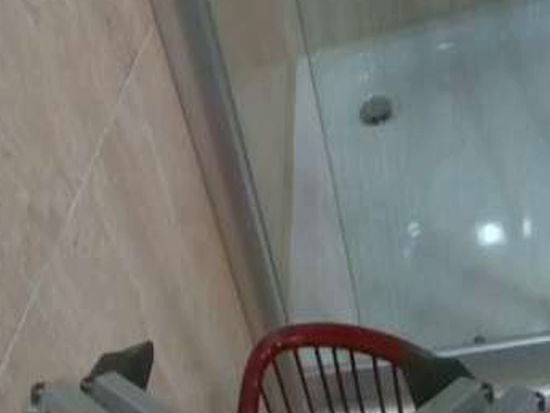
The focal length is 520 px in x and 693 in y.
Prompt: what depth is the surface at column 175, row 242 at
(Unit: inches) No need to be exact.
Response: Estimated at 15 in.

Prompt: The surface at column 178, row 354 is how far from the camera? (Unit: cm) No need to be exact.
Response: It's about 38 cm away.

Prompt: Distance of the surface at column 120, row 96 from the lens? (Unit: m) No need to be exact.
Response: The surface at column 120, row 96 sits about 0.33 m away.

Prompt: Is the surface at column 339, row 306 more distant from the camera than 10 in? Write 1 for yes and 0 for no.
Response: 1

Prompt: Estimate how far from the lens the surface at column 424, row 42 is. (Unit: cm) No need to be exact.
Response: The camera is 49 cm from the surface at column 424, row 42.

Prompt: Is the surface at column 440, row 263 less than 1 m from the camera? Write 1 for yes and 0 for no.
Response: 1

